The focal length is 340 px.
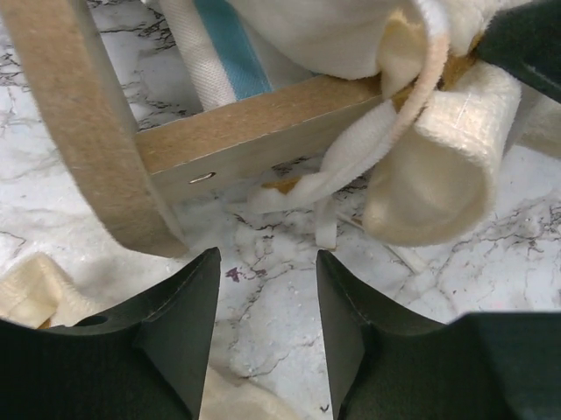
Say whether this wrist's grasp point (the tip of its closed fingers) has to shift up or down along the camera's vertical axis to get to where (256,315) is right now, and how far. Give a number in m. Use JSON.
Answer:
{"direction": "down", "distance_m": 0.044}

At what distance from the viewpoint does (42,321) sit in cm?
15.2

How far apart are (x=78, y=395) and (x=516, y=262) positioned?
0.293m

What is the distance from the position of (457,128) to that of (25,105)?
230 millimetres

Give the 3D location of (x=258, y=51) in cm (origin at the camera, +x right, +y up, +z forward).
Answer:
(-0.9, 5.9, 12.3)

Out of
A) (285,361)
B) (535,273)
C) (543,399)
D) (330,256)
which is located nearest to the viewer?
(543,399)

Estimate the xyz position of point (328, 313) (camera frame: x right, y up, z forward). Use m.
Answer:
(0.015, -0.034, 0.117)

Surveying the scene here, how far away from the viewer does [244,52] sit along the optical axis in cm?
12.2

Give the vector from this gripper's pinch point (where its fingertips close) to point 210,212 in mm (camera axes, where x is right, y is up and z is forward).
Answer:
(-38, 20, 65)

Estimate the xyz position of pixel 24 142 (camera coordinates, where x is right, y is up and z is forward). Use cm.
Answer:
(-15.0, 4.2, 19.7)

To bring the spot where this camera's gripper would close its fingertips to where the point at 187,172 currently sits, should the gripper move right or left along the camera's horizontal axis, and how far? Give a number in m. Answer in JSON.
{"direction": "left", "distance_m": 0.022}

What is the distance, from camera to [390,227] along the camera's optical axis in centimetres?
12.1

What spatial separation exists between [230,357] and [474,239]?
192mm

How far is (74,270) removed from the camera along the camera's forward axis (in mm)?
193

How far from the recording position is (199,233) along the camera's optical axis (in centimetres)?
21.1

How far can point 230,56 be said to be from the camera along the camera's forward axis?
0.394 feet

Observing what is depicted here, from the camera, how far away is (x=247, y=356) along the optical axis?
0.207 metres

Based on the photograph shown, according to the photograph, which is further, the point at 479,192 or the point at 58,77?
the point at 479,192

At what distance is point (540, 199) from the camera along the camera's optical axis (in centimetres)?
27.2

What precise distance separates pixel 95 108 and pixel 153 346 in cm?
5.0

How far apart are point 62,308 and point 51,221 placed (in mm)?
66

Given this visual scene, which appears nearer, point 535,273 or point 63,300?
point 63,300

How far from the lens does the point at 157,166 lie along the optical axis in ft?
0.304

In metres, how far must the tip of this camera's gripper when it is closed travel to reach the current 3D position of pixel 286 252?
0.072

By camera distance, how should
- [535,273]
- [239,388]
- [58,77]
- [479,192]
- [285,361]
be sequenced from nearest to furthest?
[58,77]
[479,192]
[239,388]
[285,361]
[535,273]

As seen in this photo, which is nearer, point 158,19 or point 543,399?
point 543,399

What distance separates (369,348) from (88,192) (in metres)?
0.063
